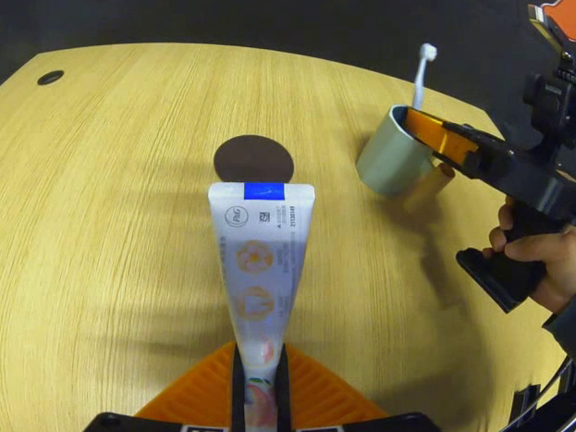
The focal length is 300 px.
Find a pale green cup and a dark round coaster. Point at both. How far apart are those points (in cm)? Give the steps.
Pale green cup: at (395, 158), depth ~ 27.2 cm
Dark round coaster: at (252, 158), depth ~ 30.4 cm
Gap in the image plane ~ 14.5 cm
Depth gap = 30.4 - 27.2 = 3.2 cm
Distance = sqrt(gap in the image plane**2 + depth gap**2) = sqrt(14.5**2 + 3.2**2) = 14.8 cm
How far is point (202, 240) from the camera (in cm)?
25.8
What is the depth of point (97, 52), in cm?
38.7
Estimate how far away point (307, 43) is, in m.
0.412
